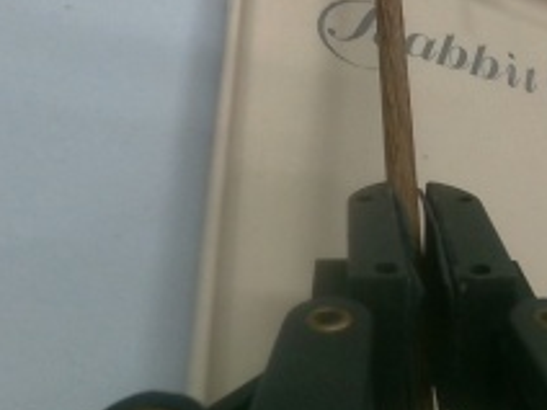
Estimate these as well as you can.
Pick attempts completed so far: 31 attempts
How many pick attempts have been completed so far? So far, 31 pick attempts have been completed.
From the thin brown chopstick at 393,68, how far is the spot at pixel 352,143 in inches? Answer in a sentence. The estimated distance from the spot at pixel 352,143 to the thin brown chopstick at 393,68 is 1.2 inches.
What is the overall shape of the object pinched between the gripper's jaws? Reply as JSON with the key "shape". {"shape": "long thin stick"}
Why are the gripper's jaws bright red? The gripper's jaws aren't bright red; they are black or very dark.
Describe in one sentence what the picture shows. A dark gripper holds a thin brown wooden stick over a cream-coloured surface with ornate dark lettering, with a pale blue surface to the left.
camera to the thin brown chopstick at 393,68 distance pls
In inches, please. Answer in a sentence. The distance from the camera to the thin brown chopstick at 393,68 is 5.1 inches.
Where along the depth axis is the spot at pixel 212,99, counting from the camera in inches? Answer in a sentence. From where the picture was taken, the spot at pixel 212,99 is about 5.9 inches away.
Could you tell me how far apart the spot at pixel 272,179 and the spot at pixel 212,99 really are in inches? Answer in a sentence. The distance from the spot at pixel 272,179 to the spot at pixel 212,99 is 1.1 inches.
